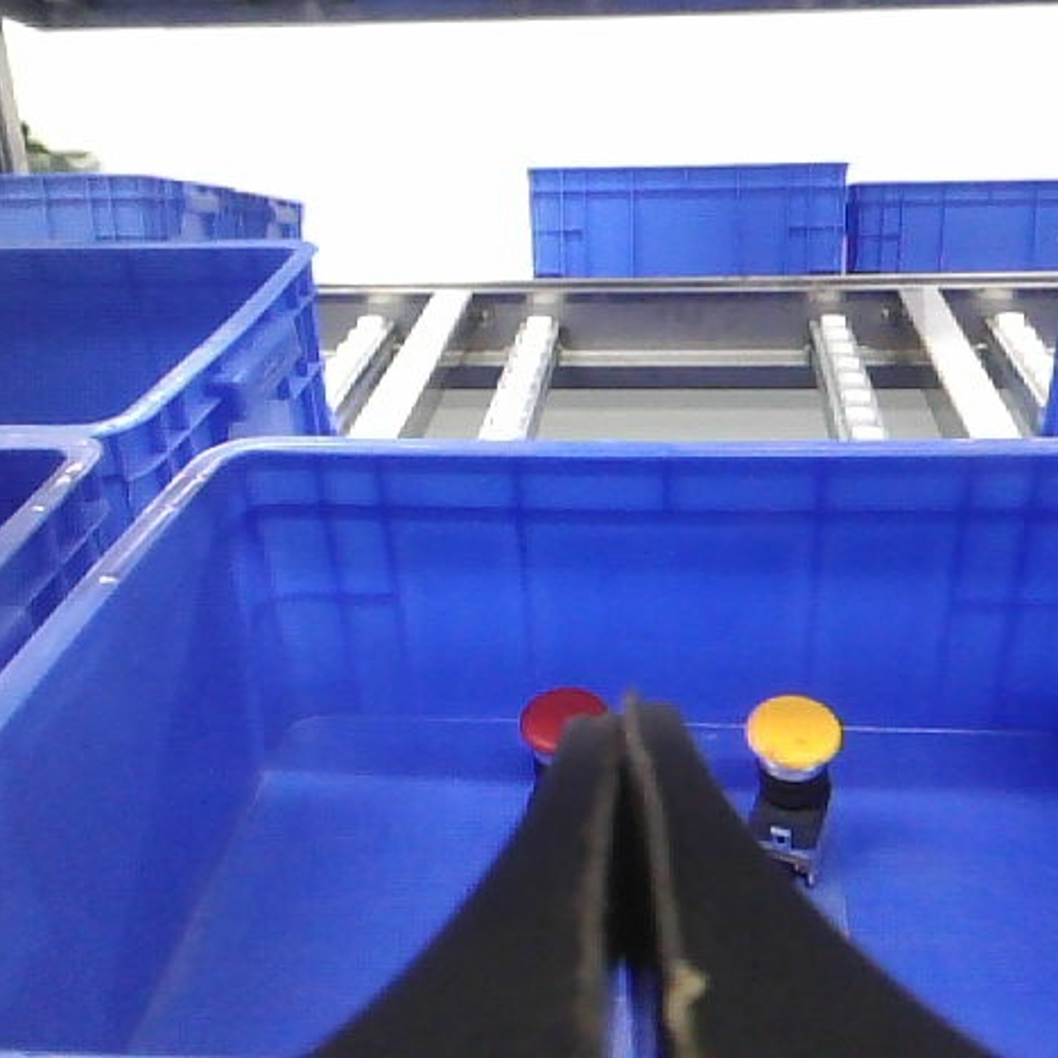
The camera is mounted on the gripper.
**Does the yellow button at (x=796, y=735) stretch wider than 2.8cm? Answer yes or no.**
Yes.

